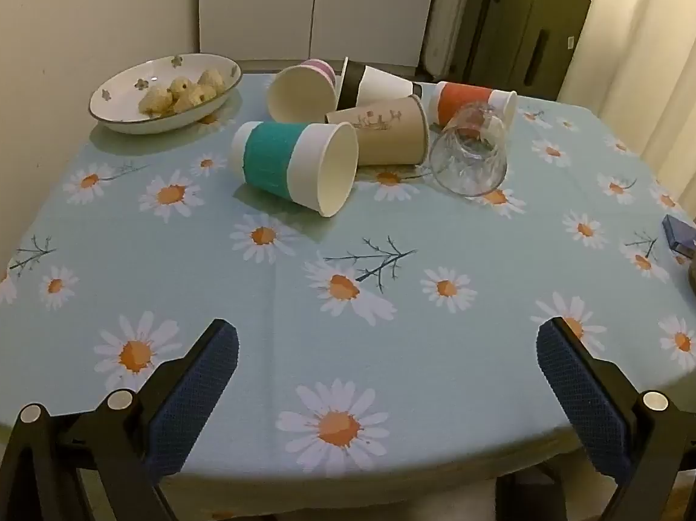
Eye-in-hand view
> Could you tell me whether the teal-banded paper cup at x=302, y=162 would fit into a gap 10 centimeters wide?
yes
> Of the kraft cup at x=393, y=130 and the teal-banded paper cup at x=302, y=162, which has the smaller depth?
Pretty sure it's the teal-banded paper cup.
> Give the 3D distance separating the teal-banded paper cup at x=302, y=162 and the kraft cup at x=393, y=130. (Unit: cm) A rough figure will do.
Best guess: 10 centimeters.
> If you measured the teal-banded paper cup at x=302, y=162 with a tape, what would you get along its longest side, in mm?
It's 108 millimeters long.
